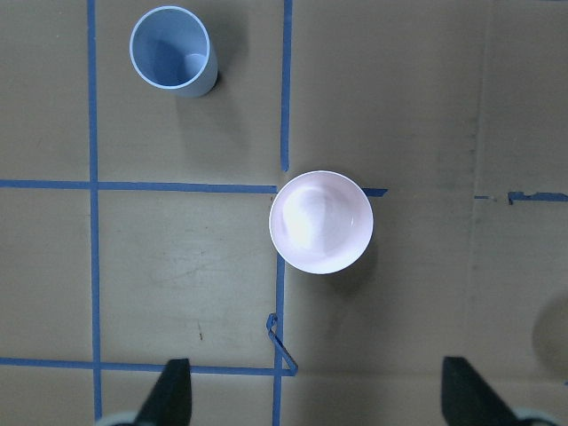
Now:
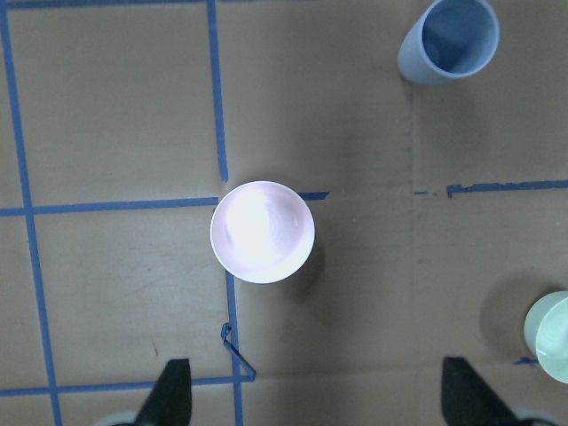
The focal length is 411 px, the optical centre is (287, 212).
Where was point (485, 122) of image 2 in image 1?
[552, 130]
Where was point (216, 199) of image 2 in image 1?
[274, 187]
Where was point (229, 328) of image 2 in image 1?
[275, 319]
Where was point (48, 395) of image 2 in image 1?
[91, 370]
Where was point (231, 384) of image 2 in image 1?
[272, 377]
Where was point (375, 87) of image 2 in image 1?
[443, 88]
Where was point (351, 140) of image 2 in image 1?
[415, 139]
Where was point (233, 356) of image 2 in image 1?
[277, 348]
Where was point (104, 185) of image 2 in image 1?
[167, 165]
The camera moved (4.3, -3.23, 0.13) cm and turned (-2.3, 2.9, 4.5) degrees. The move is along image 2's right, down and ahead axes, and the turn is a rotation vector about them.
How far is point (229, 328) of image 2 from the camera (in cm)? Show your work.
Same point in image 1: (275, 319)
Lens distortion: small
With the camera's turn undone = (275, 319) rotated by (2.3, -2.9, -4.5) degrees = (262, 303)
Disparity in x = 262 - 229 = 33 px
Pixels from centre = 262 - 287 = -25 px
Depth = (focal length * move right - pixels from centre * move ahead) / disparity = (411 * 4.3 - (-25) * 0.13) / 33 = (1767.3 - (-3.25)) / 33 = 1770.55 / 33 = 53.7 cm
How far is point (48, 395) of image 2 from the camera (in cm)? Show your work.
Same point in image 1: (91, 370)
Lens distortion: small
With the camera's turn undone = (91, 370) rotated by (2.3, -2.9, -4.5) degrees = (81, 371)
Disparity in x = 81 - 48 = 33 px
Pixels from centre = 81 - 287 = -206 px
Depth = (focal length * move right - pixels from centre * move ahead) / disparity = (411 * 4.3 - (-206) * 0.13) / 33 = (1767.3 - (-26.78)) / 33 = 1794.08 / 33 = 54.4 cm
